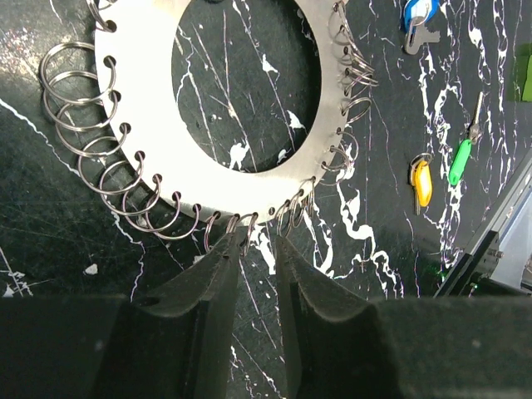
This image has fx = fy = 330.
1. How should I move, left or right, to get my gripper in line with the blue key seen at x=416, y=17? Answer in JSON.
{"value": "right"}
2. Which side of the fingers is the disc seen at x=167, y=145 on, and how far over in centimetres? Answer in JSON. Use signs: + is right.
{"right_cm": -3.8}
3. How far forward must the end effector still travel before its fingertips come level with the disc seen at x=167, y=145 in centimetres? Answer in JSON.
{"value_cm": 2.6}
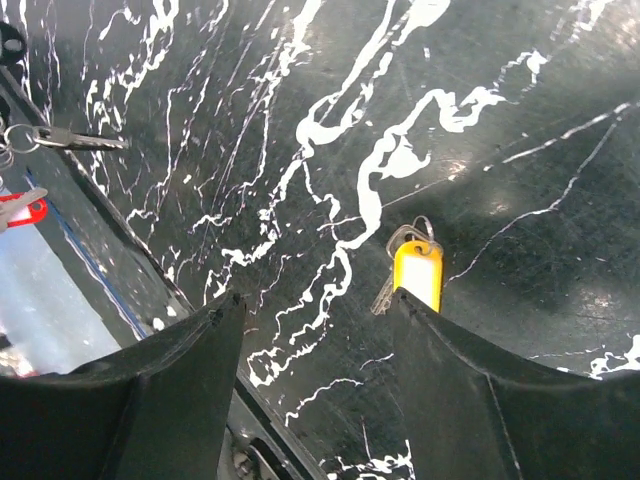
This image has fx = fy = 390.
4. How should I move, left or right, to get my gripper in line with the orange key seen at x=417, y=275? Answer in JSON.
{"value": "right"}
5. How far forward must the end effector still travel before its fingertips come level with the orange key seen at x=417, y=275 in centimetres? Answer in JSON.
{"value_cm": 2.3}
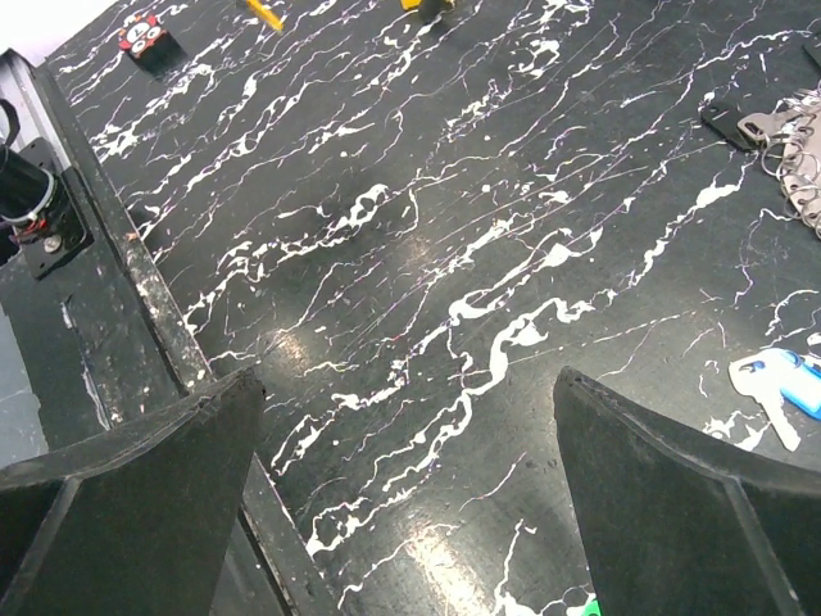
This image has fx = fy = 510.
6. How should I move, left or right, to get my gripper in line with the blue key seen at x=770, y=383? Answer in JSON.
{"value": "right"}
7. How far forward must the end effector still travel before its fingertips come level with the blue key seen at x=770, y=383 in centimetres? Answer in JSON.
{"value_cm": 7.1}
